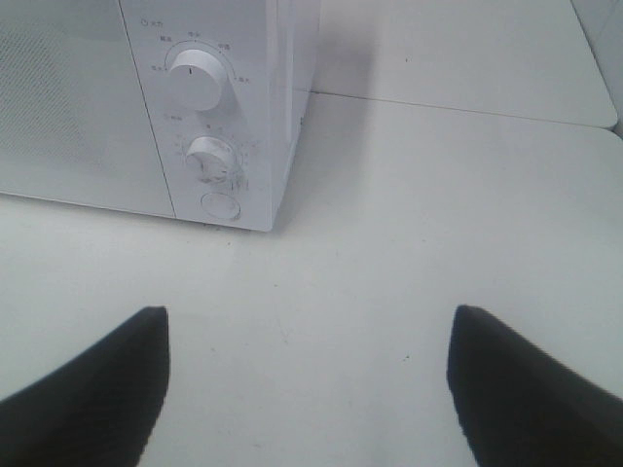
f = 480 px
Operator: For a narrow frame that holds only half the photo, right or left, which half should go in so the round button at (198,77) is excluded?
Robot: right
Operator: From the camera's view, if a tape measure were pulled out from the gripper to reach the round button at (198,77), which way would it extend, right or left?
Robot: left
